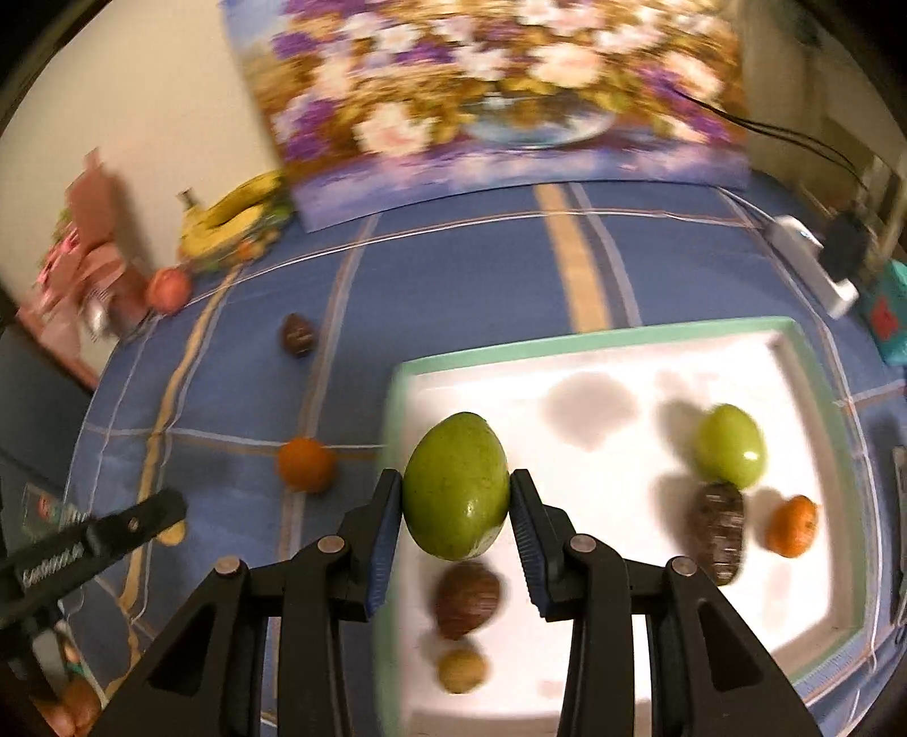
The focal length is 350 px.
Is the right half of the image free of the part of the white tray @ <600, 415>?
no
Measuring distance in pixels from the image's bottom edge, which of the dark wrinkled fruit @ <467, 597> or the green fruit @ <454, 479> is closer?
the dark wrinkled fruit
